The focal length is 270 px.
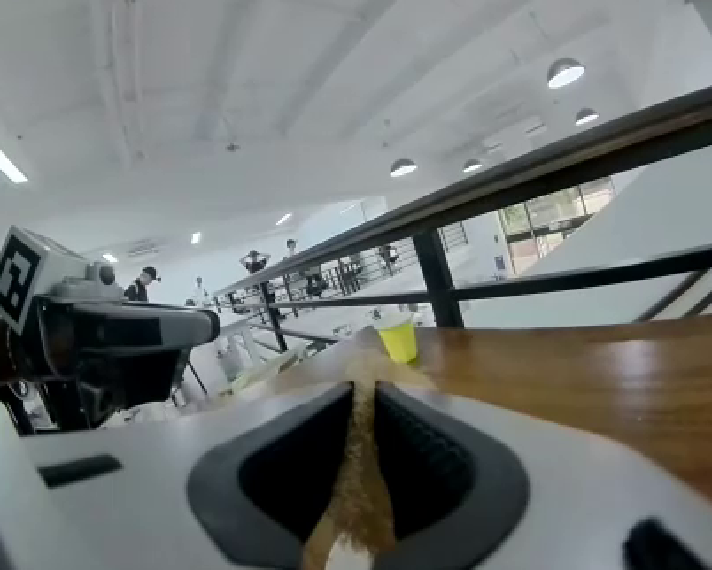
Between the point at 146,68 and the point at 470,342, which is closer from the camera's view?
the point at 470,342

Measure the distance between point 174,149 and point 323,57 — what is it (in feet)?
8.605

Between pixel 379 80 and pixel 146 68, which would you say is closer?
pixel 146 68

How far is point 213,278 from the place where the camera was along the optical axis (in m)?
5.028

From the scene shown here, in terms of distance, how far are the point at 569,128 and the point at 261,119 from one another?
5829mm

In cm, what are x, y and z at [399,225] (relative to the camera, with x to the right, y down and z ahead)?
(10.7, -14.5, 63.0)

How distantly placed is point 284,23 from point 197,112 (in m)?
1.708

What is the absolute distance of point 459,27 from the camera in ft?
7.820

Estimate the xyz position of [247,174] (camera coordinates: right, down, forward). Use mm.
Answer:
(-1833, -1800, 3986)

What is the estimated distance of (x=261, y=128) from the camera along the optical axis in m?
3.678

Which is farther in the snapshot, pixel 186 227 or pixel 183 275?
pixel 183 275

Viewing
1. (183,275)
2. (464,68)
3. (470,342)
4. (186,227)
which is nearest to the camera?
(470,342)

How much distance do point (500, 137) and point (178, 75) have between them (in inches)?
237.82

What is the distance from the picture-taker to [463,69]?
125.33 inches

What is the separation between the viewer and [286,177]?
427.7 centimetres

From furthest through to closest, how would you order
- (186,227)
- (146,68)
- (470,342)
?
(186,227), (146,68), (470,342)

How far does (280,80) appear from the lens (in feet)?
9.413

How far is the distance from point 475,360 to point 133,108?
402.4cm

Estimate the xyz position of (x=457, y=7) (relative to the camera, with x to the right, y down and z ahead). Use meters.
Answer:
(1.246, -3.357, 2.071)

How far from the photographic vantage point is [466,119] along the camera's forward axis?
4463 mm

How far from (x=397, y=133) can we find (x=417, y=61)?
1.690 metres

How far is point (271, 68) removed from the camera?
2613 mm

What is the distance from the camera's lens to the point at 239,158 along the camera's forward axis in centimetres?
383.2
